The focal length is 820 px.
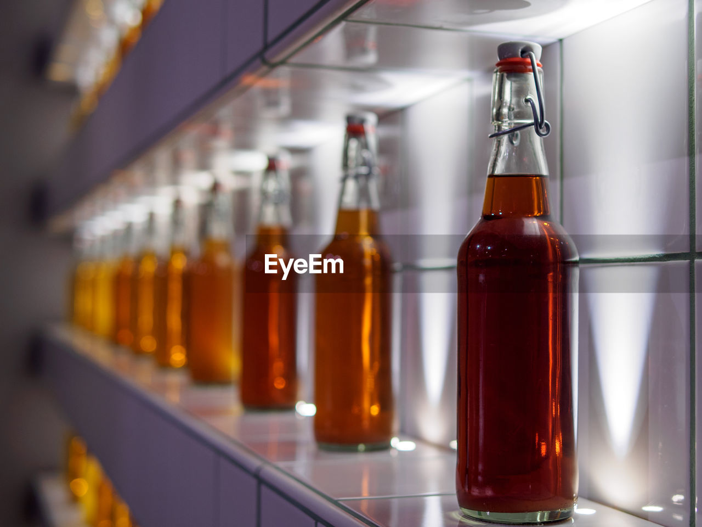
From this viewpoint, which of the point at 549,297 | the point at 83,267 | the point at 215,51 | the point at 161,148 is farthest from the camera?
the point at 83,267

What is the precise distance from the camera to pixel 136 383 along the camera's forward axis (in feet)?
3.65

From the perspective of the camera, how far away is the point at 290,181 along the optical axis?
1.14 meters

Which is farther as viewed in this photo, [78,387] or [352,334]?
[78,387]

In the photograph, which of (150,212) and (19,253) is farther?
(19,253)

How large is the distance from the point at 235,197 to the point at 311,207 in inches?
13.5

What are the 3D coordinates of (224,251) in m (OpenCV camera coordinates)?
(-0.18, -0.02, 1.15)

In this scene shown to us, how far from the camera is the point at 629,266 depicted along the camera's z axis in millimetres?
502

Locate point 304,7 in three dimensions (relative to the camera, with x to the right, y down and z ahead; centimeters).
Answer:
(-3, -17, 56)

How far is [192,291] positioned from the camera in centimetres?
114

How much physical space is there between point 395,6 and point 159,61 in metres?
0.67

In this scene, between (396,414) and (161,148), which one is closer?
(396,414)

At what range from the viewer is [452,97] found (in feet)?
2.42

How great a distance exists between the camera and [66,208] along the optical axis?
220 centimetres

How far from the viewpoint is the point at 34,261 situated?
2938mm

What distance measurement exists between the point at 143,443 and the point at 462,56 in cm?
63

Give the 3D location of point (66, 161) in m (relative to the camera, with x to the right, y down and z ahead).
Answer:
(-0.77, -0.28, 2.22)

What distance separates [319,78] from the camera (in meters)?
0.69

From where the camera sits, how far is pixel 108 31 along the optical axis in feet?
5.78

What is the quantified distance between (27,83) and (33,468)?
4.51ft

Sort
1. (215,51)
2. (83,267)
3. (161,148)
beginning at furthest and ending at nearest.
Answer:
(83,267), (161,148), (215,51)

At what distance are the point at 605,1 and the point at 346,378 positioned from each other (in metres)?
0.34

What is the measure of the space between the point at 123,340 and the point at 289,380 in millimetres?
907
